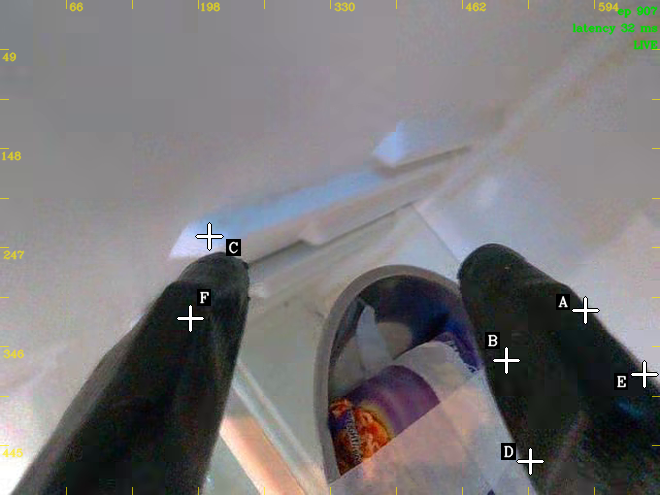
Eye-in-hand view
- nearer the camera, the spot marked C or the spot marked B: The spot marked B
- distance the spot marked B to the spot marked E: 0.021 m
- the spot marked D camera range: 0.068 m
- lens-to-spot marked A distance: 0.070 m
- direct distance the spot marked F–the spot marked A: 0.066 m
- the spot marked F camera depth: 0.069 m
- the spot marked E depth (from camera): 0.060 m
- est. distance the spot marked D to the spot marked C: 0.103 m
